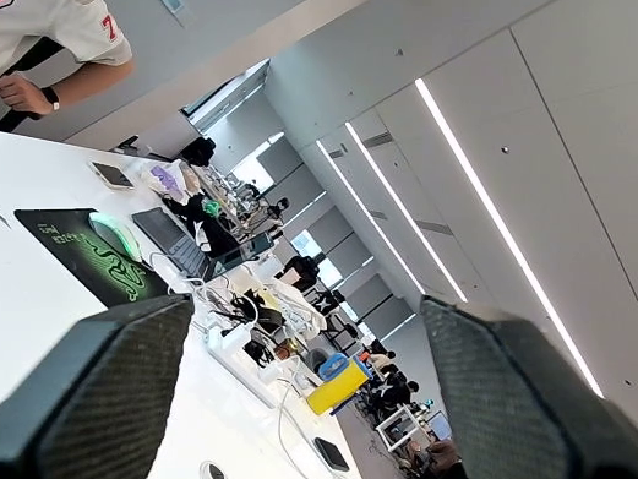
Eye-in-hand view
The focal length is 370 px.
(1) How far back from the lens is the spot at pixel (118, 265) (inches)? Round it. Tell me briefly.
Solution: In camera coordinates, the spot at pixel (118, 265) has a depth of 26 inches.
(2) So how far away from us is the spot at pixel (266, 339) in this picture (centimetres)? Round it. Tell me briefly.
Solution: The depth of the spot at pixel (266, 339) is 121 centimetres.
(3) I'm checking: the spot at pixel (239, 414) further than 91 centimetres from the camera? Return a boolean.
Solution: false
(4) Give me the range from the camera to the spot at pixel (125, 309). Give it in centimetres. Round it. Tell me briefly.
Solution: Relative to the camera, the spot at pixel (125, 309) sits at a depth of 7 centimetres.
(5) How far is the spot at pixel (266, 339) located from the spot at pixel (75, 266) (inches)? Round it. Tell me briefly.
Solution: Straight-line distance, the spot at pixel (266, 339) to the spot at pixel (75, 266): 30 inches.
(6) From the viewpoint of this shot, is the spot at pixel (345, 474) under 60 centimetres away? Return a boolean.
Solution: false
